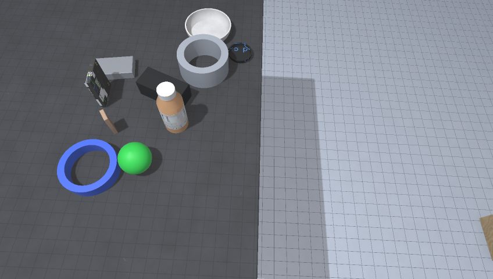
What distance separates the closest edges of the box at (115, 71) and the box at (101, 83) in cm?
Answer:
1.3 centimeters
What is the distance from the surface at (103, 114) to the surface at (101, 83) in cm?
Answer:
8.4 centimeters
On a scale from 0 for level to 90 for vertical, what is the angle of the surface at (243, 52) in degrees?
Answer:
0 degrees
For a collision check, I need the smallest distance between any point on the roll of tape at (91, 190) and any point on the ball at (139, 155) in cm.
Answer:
0.5 centimeters
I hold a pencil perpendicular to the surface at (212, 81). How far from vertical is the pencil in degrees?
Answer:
90 degrees
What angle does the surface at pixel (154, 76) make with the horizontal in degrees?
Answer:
0 degrees
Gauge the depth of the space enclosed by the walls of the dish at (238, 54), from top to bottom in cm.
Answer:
0.9 centimeters
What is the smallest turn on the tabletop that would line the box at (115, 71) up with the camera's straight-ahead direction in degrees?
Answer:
78 degrees
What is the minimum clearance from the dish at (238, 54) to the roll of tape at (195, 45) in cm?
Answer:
0.8 centimeters
